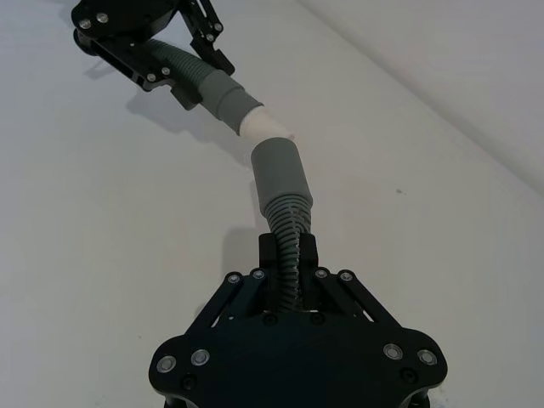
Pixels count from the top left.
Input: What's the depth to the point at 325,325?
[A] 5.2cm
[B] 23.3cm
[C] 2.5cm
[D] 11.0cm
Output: [D] 11.0cm
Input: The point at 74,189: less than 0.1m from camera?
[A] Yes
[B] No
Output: [B] No
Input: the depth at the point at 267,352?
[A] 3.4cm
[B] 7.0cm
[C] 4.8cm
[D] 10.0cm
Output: [D] 10.0cm
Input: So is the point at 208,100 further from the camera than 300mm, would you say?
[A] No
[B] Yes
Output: [A] No
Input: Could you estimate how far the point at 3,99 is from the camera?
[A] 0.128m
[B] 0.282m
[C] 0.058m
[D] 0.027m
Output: [B] 0.282m
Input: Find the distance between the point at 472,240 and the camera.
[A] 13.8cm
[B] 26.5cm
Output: [B] 26.5cm
